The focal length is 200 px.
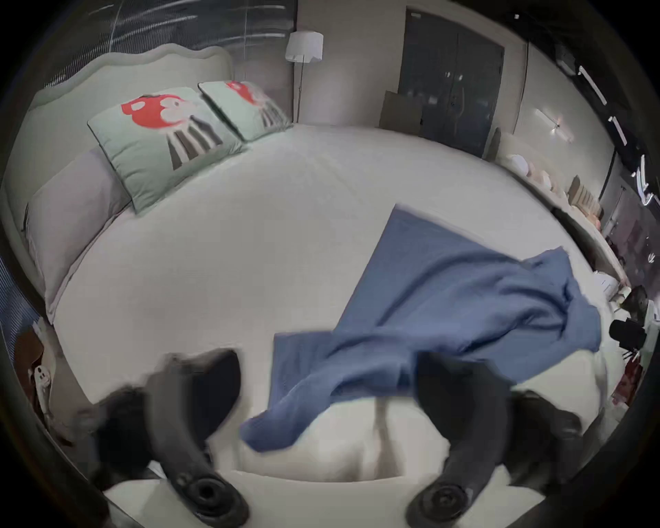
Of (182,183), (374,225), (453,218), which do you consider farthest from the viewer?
(182,183)

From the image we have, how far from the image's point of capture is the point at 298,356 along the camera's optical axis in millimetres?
146

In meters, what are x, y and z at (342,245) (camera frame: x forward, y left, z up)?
(0.238, -0.015, 0.022)

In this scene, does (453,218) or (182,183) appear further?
(182,183)

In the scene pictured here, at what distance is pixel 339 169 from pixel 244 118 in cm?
57.7

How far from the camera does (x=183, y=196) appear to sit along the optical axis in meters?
0.33

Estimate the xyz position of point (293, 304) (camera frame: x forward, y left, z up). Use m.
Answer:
(0.180, 0.035, -0.038)

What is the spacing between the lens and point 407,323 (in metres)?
0.17

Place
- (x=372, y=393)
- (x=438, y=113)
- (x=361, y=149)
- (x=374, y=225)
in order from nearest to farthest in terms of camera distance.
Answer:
(x=372, y=393)
(x=374, y=225)
(x=361, y=149)
(x=438, y=113)

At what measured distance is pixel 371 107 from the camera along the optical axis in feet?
6.45

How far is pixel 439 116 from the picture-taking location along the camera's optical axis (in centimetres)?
187.1

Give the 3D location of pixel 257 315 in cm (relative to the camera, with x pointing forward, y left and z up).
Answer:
(16.9, 6.8, -4.8)

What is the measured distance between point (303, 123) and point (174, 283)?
110.29 inches

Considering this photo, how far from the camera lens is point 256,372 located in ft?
0.44

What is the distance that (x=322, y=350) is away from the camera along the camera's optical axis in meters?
0.15

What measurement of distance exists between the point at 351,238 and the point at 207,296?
18.4 cm

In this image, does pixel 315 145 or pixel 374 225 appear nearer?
pixel 374 225

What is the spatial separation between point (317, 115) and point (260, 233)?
268.1cm

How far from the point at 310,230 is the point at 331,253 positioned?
0.05 m

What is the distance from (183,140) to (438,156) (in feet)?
3.11

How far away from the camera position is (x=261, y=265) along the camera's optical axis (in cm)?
21.0

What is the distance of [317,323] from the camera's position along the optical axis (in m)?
0.17

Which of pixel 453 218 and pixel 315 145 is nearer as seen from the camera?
pixel 453 218
